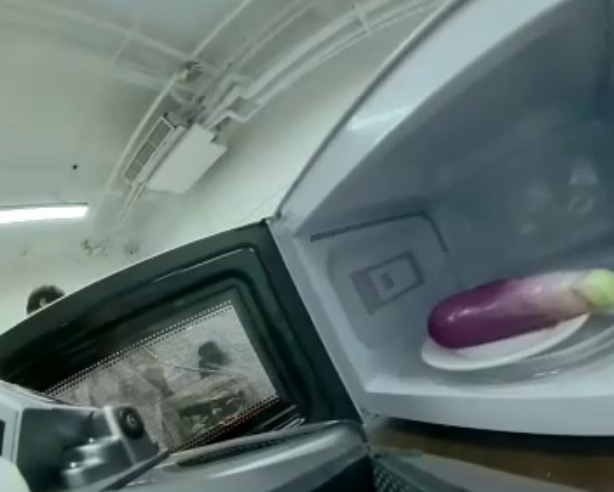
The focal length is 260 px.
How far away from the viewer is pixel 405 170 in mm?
218

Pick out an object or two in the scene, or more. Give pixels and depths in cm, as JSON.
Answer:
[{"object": "eggplant", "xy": [517, 306], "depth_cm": 13.4}, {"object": "white plate", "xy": [464, 358], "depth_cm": 15.3}]

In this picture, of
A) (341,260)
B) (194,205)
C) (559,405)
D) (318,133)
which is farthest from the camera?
(194,205)

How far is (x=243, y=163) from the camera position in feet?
10.280

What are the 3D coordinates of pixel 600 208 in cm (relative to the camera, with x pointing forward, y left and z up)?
(20.2, -33.9, 7.2)

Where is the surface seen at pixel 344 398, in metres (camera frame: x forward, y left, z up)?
(0.228, -0.032, -0.149)

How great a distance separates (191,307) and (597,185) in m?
0.461

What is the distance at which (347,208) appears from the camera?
0.250 metres

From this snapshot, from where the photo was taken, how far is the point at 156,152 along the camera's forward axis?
2669mm

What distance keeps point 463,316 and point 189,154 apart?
322.4 centimetres

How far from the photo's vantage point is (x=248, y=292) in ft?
0.826

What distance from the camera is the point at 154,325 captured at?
0.219 meters

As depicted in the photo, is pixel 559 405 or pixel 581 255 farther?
pixel 581 255

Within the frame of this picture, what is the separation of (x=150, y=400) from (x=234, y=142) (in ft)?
10.971

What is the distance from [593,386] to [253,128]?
3346mm

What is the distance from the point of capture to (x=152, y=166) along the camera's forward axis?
286.1 cm

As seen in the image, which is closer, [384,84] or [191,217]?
[384,84]

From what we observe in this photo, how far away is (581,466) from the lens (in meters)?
0.059
